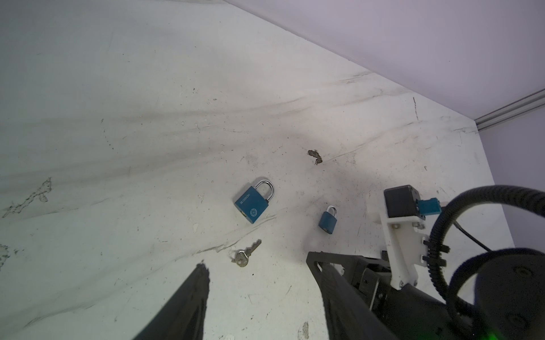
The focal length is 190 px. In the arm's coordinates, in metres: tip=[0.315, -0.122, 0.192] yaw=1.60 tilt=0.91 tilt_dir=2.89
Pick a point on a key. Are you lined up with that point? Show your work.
Key: pixel (241, 256)
Spot straight below the gripper: (219, 263)
Gap right in the image ≈ 0.028 m
Gap up in the image ≈ 0.007 m
Image right, in the arm's axes = (cos(yaw), sin(yaw)) = (cos(1.60), sin(1.60)) = (-0.029, 1.000)
Image up, in the arm's axes = (-sin(yaw), cos(yaw)) = (-1.000, -0.029)
Move = gap right × image right + gap up × image up = 0.028 × (-0.029, 1.000) + 0.007 × (-1.000, -0.029) = (-0.008, 0.028) m
New position = tip + move = (0.315, -0.122) + (-0.008, 0.028) = (0.307, -0.094) m
Length of the move = √((-0.008)² + 0.028²) = 0.029 m
Lined up (within 0.02 m)? 0.029 ≥ 0.02, so no
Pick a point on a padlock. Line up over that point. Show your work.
Padlock: pixel (252, 204)
Spot straight below the gripper: (219, 263)
Gap right in the image ≈ 0.037 m
Gap up in the image ≈ 0.070 m
Image right, in the arm's axes = (cos(yaw), sin(yaw)) = (cos(1.60), sin(1.60)) = (-0.029, 1.000)
Image up, in the arm's axes = (-sin(yaw), cos(yaw)) = (-1.000, -0.029)
Move = gap right × image right + gap up × image up = 0.037 × (-0.029, 1.000) + 0.070 × (-1.000, -0.029) = (-0.071, 0.035) m
New position = tip + move = (0.315, -0.122) + (-0.071, 0.035) = (0.244, -0.087) m
Length of the move = √((-0.071)² + 0.035²) = 0.079 m
Lined up before the move (within 0.02 m)? 0.079 ≥ 0.02, so no
